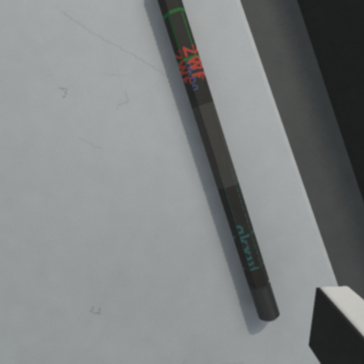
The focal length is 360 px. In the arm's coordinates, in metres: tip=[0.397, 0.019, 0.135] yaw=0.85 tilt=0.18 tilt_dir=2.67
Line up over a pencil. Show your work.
Pencil: pixel (219, 158)
Where the gripper would land: (136, 273)
Gap right in the image: about 0.031 m
Gap up in the image: about 0.045 m
Image right, in the arm's axes = (cos(yaw), sin(yaw)) = (cos(0.85), sin(0.85)) = (0.660, 0.751)
Image up, in the arm's axes = (-sin(yaw), cos(yaw)) = (-0.751, 0.660)
Move = gap right * image right + gap up * image up = 0.031 * (0.660, 0.751) + 0.045 * (-0.751, 0.660) = (-0.013, 0.053) m
Goal = tip + move = (0.397, 0.019) + (-0.013, 0.053) = (0.384, 0.072) m
Distance to move = sqrt((-0.013)^2 + 0.053^2) = 0.055 m
Already lined up (within 0.02 m)? 0.055 >= 0.02, so no
